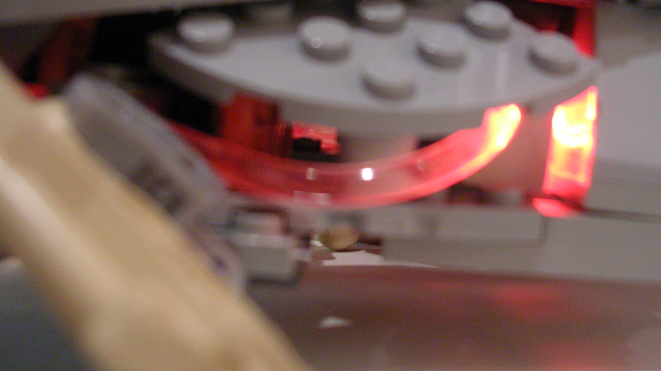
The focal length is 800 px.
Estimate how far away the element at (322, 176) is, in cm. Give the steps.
Endpoints: (177, 132), (521, 113)
Real size ≈ 3.1 cm
Size in the image = √((521 − 177)² + (132 − 113)²) = 345 px
Depth = focal length × real size / size in the image = 800 × 3.1 / 345 = 7.2 cm
